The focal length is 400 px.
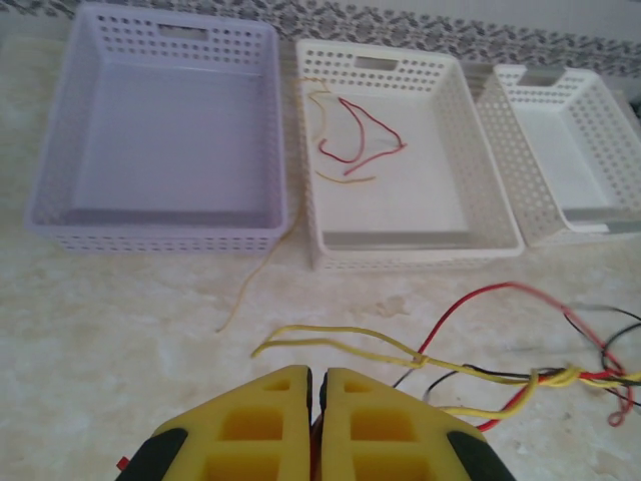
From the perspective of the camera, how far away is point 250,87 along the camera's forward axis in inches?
23.63

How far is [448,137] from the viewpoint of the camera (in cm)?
61.6

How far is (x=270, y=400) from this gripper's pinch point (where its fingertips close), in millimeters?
22

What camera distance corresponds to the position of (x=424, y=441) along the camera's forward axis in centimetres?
6.1

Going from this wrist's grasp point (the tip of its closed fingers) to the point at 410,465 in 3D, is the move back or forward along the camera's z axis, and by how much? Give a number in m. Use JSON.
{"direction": "back", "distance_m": 0.034}

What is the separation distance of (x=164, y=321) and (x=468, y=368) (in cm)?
36.0

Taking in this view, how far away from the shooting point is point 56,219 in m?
0.421

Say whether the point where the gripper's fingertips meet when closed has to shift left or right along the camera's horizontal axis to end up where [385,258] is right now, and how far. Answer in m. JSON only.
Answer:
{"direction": "right", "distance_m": 0.077}

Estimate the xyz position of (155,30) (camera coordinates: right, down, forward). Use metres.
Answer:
(-0.218, -0.294, 0.538)

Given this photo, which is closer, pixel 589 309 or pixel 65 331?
pixel 65 331

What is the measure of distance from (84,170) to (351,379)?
0.516 meters

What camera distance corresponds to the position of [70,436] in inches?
14.62

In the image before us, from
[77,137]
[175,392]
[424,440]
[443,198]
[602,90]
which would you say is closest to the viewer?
[424,440]

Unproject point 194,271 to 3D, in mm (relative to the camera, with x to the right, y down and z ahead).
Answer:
(-140, 32, 464)

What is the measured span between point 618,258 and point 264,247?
545mm

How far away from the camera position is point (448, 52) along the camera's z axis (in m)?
0.667

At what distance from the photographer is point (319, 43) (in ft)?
1.822

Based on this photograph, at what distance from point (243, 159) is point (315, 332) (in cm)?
25.3

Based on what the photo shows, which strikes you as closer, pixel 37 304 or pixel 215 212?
pixel 37 304

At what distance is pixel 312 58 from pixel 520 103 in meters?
0.383

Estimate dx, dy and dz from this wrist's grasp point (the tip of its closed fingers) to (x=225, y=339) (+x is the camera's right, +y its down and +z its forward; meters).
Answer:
(-0.099, 0.072, 0.344)

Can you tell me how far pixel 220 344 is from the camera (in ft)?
1.426

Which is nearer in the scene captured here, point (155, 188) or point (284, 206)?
point (284, 206)

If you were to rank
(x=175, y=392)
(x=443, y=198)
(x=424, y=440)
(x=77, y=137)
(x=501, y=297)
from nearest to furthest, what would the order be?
(x=424, y=440) < (x=175, y=392) < (x=77, y=137) < (x=501, y=297) < (x=443, y=198)

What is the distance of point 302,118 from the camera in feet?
1.652

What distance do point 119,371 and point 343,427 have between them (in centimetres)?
40.8

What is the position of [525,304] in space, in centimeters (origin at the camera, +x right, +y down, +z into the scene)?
(28.8, 8.2, 53.2)
